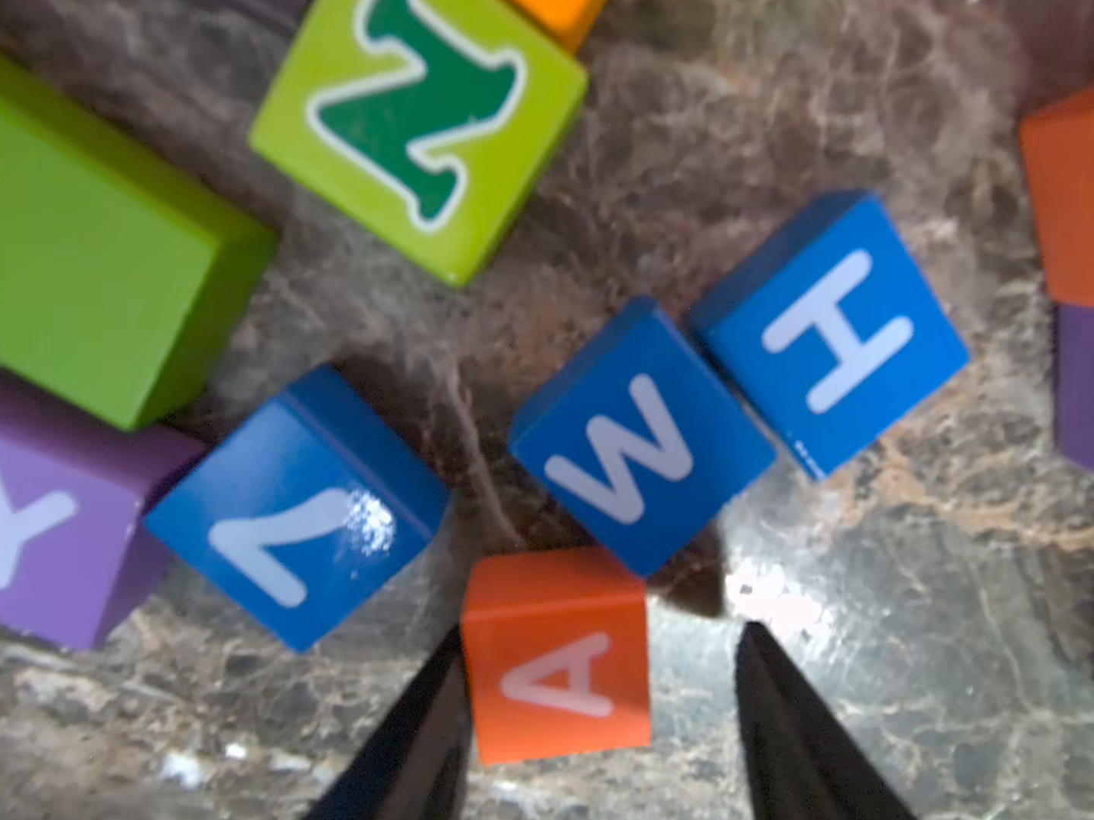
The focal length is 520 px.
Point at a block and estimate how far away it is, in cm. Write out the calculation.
Location: (559, 662)
Endpoints: (466, 664), (649, 642)
Apparent size = sqrt((649 - 466)^2 + (664 - 642)^2) = 184 px
Physical size: about 3.0 cm
Depth = focal length * physical size / apparent size = 520 * 3.0 / 184 = 8.5 cm
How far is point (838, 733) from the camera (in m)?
0.07
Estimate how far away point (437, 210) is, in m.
0.06
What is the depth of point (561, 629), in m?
0.08
